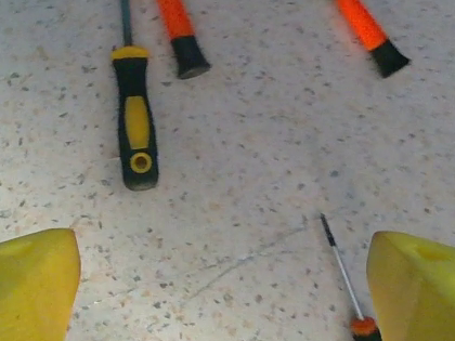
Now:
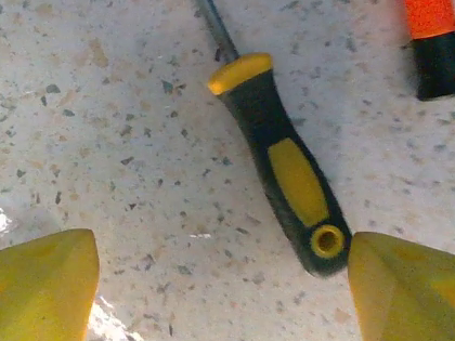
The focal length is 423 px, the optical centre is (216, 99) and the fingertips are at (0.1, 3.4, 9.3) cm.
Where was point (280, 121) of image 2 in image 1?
[138, 85]
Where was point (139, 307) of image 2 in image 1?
[77, 210]
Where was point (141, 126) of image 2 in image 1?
[70, 93]
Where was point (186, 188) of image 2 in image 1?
[102, 129]
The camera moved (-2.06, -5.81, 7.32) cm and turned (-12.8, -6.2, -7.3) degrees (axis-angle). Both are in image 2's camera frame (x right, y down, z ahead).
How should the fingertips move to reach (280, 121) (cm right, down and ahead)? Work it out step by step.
In image 1: (138, 85)
Lens distortion: small
With the camera's turn undone = (138, 85) rotated by (12.8, 6.2, 7.3) degrees = (191, -18)
Disparity in y = -18 - 121 = -139 px
Pixels from centre = -18 - 99 = -117 px
Depth = (focal length * move down - pixels from centre * move ahead) / disparity = (423 * (-5.81) - (-117) * 7.32) / (-139) = (-2457.63 - (-856.44)) / (-139) = -1601.19 / (-139) = 11.5 cm
Right of the camera = (x - centre x) * depth / focal length = (280 - 216) * 11.5 / 423 = 1.7 cm
Down from the camera = (y - centre y) * depth / focal length = (121 - 99) * 11.5 / 423 = 0.6 cm
From the fingertips = (right, down, depth) - fingertips = (1.7, 0.6, 11.5) - (0.1, 3.4, 9.3) = (1.6, -2.8, 2.2) cm
Would the fingertips close on that exact spot? no
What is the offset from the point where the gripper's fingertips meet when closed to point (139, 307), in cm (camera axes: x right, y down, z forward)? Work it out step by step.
In image 1: (77, 210)
Lens distortion: small
With the camera's turn undone = (77, 210) rotated by (12.8, 6.2, 7.3) degrees = (123, 97)
Disparity in y = 97 - 307 = -210 px
Pixels from centre = 97 - 99 = -2 px
Depth = (focal length * move down - pixels from centre * move ahead) / disparity = (423 * (-5.81) - (-2) * 7.32) / (-210) = (-2457.63 - (-14.64)) / (-210) = -2442.99 / (-210) = 11.6 cm
Right of the camera = (x - centre x) * depth / focal length = (139 - 216) * 11.6 / 423 = -2.1 cm
Down from the camera = (y - centre y) * depth / focal length = (307 - 99) * 11.6 / 423 = 5.7 cm
From the fingertips = (right, down, depth) - fingertips = (-2.1, 5.7, 11.6) - (0.1, 3.4, 9.3) = (-2.2, 2.3, 2.3) cm
Would the fingertips close on that exact spot? no
